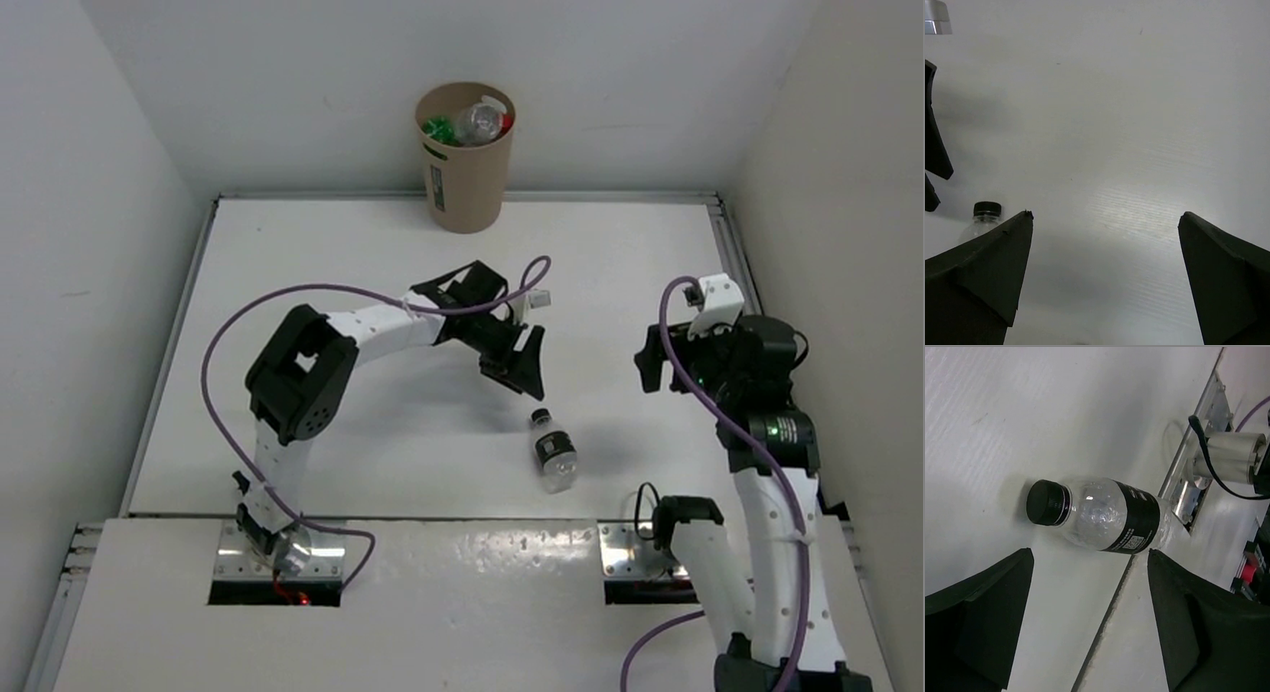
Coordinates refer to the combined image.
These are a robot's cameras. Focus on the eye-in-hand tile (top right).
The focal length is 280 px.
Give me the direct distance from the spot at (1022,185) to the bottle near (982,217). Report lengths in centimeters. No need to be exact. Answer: 6 centimeters
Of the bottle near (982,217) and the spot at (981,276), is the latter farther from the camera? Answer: no
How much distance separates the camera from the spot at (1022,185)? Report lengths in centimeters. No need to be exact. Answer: 38 centimeters
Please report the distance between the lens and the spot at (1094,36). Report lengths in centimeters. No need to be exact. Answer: 42 centimeters
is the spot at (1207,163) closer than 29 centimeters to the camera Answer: no
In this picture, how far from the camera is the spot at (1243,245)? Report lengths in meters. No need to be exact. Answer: 0.09 meters
